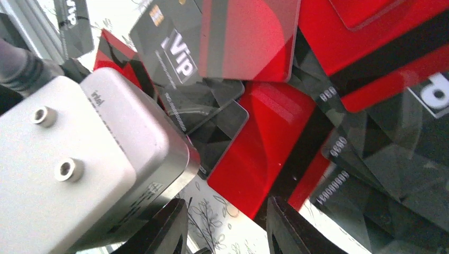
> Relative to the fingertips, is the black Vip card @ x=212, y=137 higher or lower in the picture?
higher
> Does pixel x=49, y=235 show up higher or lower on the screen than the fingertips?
lower
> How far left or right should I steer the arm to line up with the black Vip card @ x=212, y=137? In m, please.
left 0.011 m
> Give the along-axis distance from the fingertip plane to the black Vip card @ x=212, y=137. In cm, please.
4.8 cm
